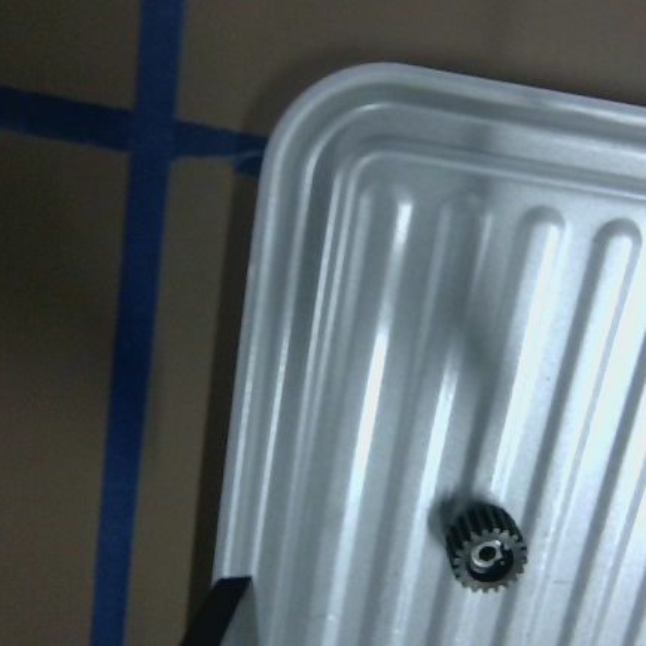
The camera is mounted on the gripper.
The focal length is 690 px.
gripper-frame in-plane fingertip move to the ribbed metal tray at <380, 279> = left by 0.8 inches, then up by 2.8 inches
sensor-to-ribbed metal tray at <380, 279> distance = 6.9 inches
